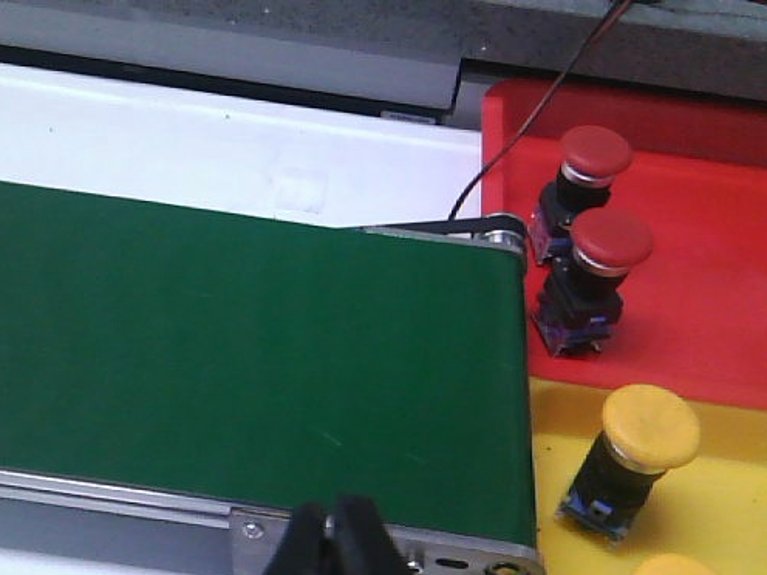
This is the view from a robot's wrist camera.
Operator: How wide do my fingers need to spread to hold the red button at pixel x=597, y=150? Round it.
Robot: 3 cm
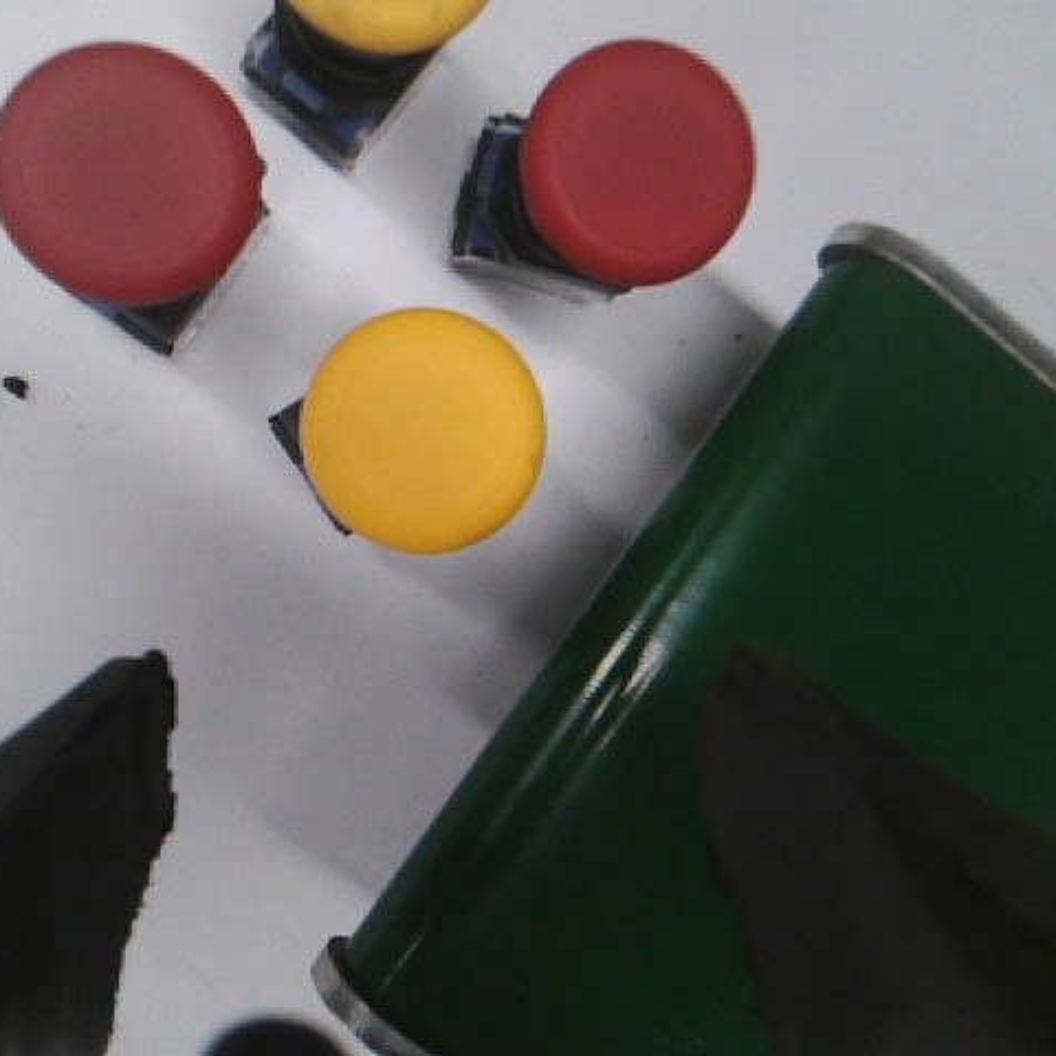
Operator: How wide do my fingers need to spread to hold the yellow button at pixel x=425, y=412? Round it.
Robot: 4 cm
